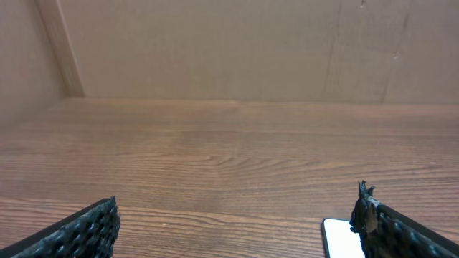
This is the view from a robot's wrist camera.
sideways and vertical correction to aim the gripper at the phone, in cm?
12.8 cm to the right, then 15.7 cm down
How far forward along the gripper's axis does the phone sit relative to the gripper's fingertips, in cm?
11.0 cm
